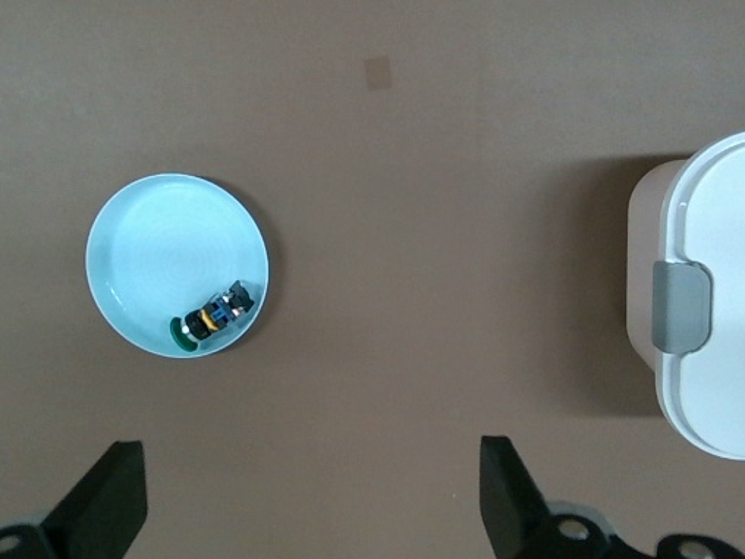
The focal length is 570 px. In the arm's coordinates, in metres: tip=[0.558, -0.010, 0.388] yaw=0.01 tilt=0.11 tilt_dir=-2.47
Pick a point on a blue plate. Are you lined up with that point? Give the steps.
Blue plate: pixel (173, 239)
Going straight down, the gripper lands at: (376, 236)
Gap right in the image ~ -0.202 m
Gap up in the image ~ -0.002 m
Image right, in the arm's axes = (cos(yaw), sin(yaw)) = (cos(0.01), sin(0.01)) = (1.000, 0.010)
Image up, in the arm's axes = (-sin(yaw), cos(yaw)) = (-0.010, 1.000)
Move = gap right * image right + gap up * image up = -0.202 * (1.000, 0.010) + (-0.002) * (-0.010, 1.000) = (-0.202, -0.004) m
New position = tip + move = (0.558, -0.010) + (-0.202, -0.004) = (0.356, -0.014) m
Length of the move = sqrt((-0.202)**2 + (-0.004)**2) = 0.202 m
Lined up (within 0.02 m)? 0.202 >= 0.02, so no
